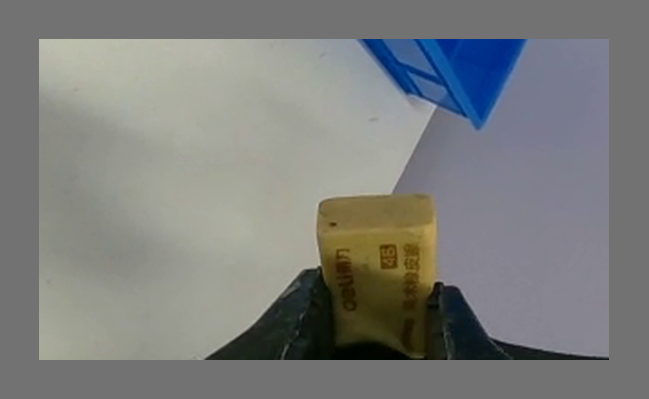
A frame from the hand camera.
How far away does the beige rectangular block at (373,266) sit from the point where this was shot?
13.4 cm
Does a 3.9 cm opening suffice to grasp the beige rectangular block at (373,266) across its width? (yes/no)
yes
